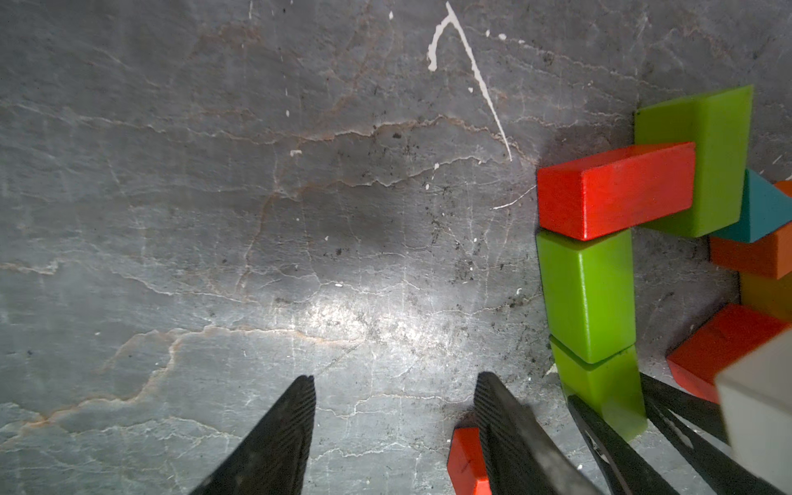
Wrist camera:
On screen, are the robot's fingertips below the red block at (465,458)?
no
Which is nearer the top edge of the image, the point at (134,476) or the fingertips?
the fingertips
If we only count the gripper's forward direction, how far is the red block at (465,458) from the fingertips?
approx. 2.3 cm
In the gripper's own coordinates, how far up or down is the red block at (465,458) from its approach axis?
8.3 cm down
